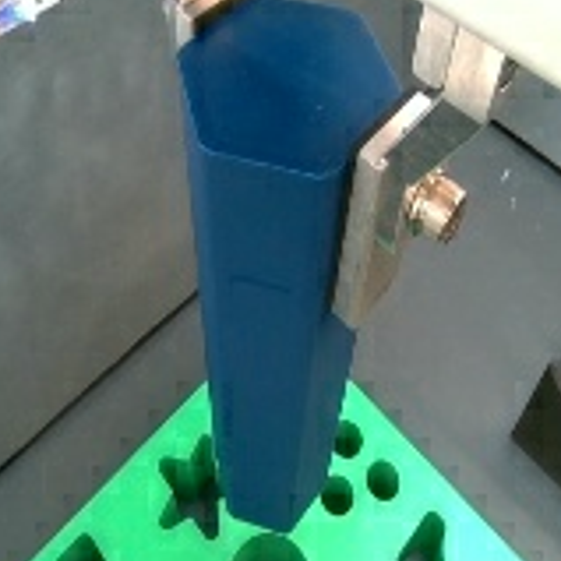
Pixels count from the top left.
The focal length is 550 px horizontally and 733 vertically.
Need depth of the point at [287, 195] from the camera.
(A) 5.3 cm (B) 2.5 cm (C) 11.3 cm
(C)
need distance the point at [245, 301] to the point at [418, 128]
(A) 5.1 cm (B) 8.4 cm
(A)
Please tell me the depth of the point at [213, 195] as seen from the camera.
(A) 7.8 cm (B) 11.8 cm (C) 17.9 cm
(B)
